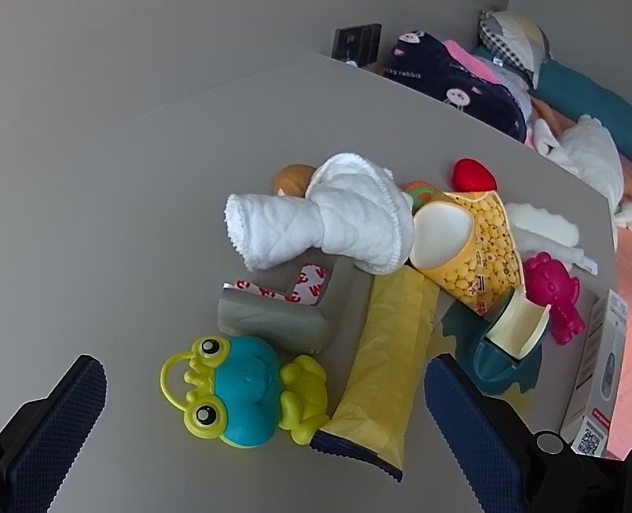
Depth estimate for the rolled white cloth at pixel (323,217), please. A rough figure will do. 21 cm
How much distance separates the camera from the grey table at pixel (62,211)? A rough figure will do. 25 cm
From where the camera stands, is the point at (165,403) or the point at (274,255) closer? The point at (165,403)
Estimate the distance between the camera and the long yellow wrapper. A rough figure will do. 19 cm
